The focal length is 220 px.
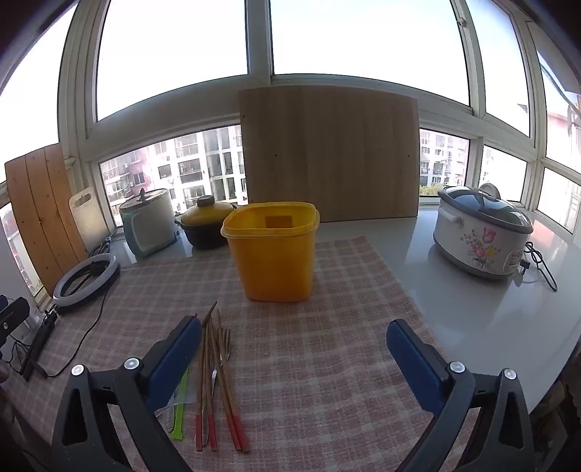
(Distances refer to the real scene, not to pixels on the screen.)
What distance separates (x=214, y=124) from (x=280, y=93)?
22.2 cm

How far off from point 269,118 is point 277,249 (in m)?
0.421

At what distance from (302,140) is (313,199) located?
0.573ft

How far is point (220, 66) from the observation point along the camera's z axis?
1.546ft

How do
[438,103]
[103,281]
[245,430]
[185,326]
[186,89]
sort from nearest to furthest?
1. [185,326]
2. [245,430]
3. [103,281]
4. [186,89]
5. [438,103]

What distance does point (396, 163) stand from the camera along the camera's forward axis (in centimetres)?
60.2

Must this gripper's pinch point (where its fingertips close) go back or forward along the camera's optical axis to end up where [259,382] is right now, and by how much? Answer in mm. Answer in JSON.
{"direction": "forward", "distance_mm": 120}

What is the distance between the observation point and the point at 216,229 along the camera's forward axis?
525mm

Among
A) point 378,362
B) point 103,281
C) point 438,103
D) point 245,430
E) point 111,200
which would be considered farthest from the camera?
point 111,200

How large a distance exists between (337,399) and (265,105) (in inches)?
25.80

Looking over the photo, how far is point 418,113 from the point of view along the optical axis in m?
0.559

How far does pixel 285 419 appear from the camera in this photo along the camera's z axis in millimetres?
204

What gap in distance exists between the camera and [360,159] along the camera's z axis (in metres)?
0.592

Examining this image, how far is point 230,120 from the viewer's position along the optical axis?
561 millimetres

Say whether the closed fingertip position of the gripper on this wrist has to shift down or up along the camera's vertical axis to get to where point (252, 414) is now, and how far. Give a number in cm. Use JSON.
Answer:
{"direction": "down", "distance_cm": 15.4}

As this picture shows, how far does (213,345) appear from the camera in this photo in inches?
11.69

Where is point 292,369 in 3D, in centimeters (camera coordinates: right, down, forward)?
(0.0, 15.4, 26.5)

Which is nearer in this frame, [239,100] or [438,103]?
[239,100]

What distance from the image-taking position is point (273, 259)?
32.2 centimetres

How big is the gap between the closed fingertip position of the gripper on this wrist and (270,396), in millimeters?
175

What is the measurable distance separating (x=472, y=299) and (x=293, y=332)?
1.176 feet

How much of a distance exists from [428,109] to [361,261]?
0.617 meters

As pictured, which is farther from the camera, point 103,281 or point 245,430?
point 103,281

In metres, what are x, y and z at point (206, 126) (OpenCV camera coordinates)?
(-0.263, -0.386, 0.567)

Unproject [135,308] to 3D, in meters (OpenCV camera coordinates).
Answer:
(-0.322, 0.114, 0.365)

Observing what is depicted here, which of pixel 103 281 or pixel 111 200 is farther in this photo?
pixel 111 200

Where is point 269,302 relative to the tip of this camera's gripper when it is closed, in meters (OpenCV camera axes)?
(-0.041, 0.050, 0.251)
